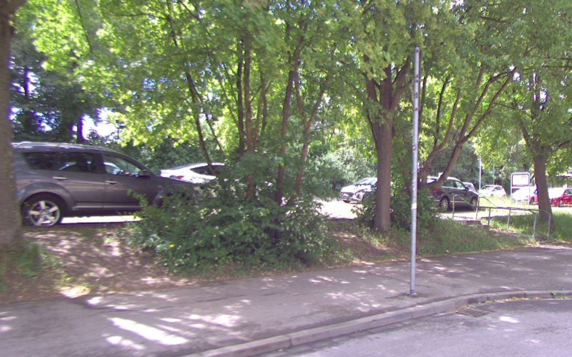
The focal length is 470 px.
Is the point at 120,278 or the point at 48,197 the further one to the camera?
the point at 48,197

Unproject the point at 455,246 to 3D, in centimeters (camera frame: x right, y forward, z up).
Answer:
(440, 1173, -169)

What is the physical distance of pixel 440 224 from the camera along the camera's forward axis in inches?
539

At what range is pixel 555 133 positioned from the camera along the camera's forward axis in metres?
14.0

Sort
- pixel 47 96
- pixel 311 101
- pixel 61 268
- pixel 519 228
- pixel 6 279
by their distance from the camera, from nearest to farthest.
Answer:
pixel 6 279 → pixel 61 268 → pixel 311 101 → pixel 519 228 → pixel 47 96

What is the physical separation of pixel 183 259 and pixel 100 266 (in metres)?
1.26

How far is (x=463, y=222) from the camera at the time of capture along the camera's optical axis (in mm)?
15722

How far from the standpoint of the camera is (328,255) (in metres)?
9.89

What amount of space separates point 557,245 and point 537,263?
433 centimetres

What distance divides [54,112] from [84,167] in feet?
62.3

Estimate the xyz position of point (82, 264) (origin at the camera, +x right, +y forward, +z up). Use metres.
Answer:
(-3.12, 7.71, -1.29)

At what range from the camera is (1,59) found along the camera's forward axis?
24.8 ft

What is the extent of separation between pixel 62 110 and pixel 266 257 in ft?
60.1

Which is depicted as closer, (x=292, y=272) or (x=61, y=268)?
(x=61, y=268)

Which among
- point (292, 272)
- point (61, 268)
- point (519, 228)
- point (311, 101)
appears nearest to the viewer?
point (61, 268)

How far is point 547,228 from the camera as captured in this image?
54.1ft

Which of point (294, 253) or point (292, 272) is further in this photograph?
point (294, 253)

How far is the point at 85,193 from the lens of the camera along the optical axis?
10296 millimetres

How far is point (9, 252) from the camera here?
24.2 feet

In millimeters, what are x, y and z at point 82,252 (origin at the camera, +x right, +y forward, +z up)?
(-3283, 8125, -1185)

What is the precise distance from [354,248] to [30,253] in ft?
20.5

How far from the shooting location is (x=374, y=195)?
12.5m

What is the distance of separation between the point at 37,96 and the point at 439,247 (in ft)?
71.2
